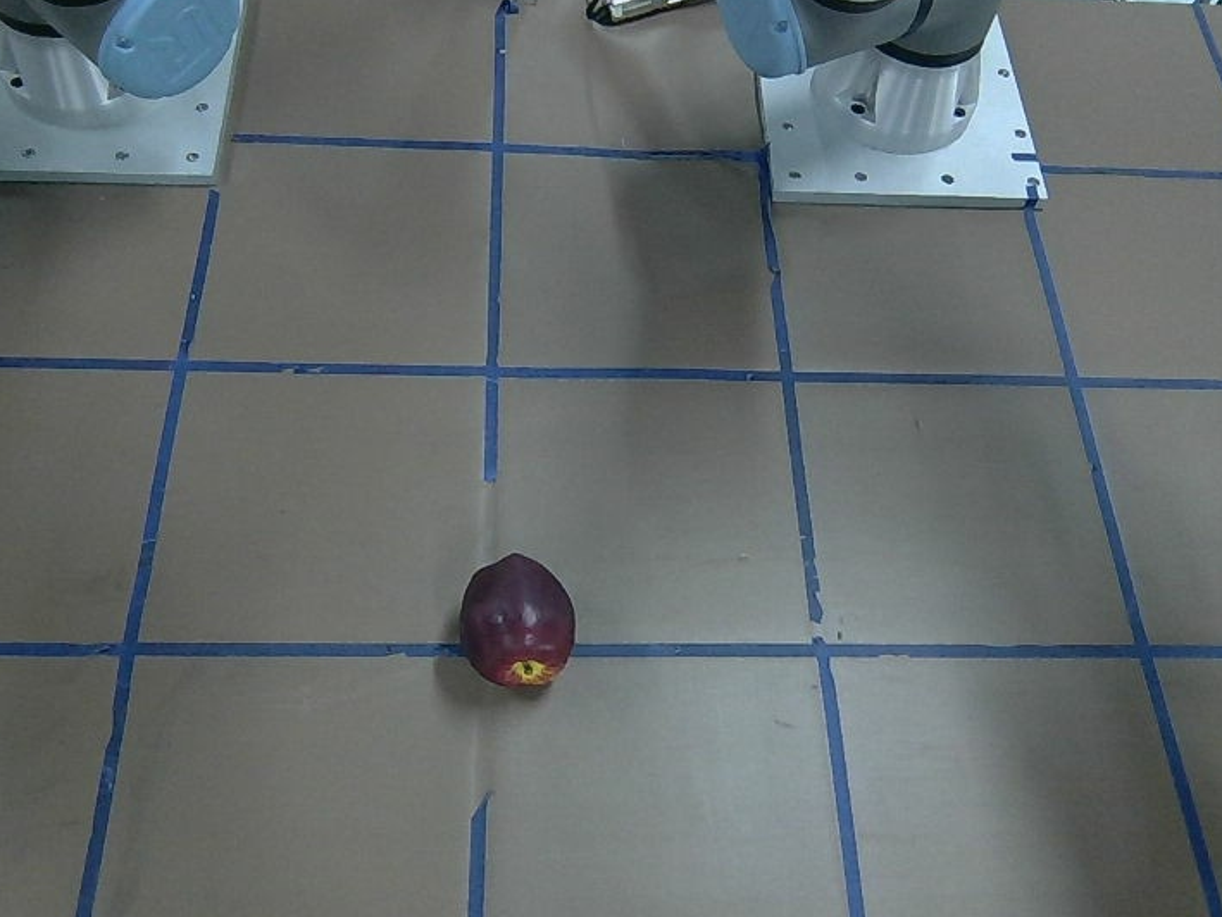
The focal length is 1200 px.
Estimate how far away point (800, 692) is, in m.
0.848
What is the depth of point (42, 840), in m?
0.773
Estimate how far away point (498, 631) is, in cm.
78.6
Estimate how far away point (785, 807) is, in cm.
80.5
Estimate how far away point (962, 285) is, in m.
1.039
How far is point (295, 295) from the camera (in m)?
0.998
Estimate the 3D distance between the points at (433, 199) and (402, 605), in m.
0.385
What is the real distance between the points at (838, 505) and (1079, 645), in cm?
20.0
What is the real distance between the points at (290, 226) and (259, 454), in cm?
22.7
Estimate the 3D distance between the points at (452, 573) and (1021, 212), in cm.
61.6
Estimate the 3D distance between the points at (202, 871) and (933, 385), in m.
0.660
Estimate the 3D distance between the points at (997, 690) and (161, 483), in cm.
63.5
